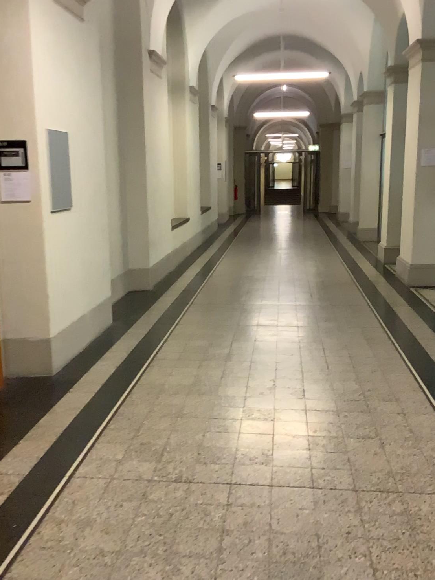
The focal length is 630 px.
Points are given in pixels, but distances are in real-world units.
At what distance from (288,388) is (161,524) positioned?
5.98 feet

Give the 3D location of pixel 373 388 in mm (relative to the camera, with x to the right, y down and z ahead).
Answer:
(1085, 684, 4392)

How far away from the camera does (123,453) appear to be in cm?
343

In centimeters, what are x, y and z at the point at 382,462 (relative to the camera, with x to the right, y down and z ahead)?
(86, 90, 331)

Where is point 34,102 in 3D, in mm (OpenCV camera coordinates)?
(-1285, -1318, 4407)

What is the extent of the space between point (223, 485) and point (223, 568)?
2.07 feet

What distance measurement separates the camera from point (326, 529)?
270 cm

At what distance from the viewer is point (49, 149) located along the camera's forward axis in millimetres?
4733

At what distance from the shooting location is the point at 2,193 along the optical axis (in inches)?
173

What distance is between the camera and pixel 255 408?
4.03 m

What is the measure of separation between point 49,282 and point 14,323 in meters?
0.41

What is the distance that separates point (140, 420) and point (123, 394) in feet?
1.57

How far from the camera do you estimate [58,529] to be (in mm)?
2722

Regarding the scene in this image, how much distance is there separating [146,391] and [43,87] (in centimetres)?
234

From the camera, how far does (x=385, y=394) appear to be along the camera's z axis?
14.0 ft

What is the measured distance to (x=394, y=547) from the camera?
2.57 m

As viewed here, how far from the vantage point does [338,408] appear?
4.03m
